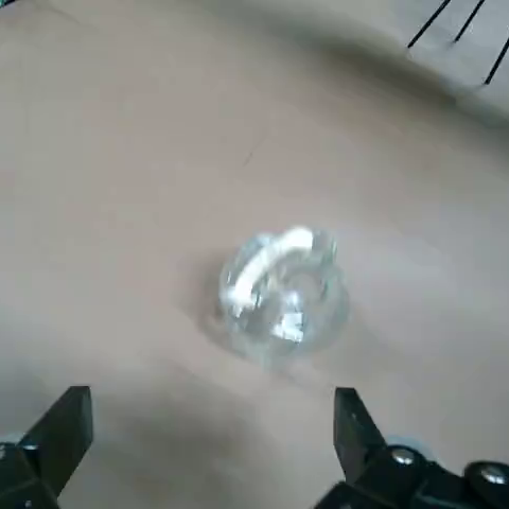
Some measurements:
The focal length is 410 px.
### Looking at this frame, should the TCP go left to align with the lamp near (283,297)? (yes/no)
No

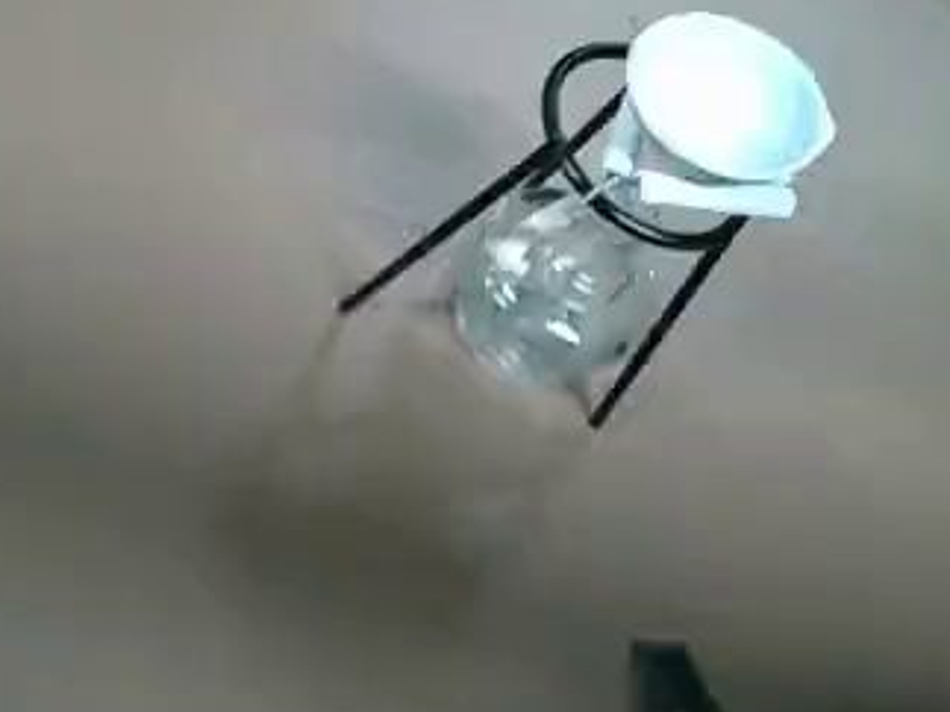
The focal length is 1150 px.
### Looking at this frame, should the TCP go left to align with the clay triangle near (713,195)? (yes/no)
No

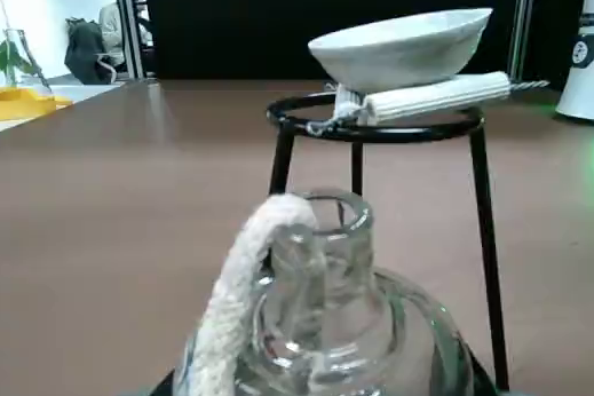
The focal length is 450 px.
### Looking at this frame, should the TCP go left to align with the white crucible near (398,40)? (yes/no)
No

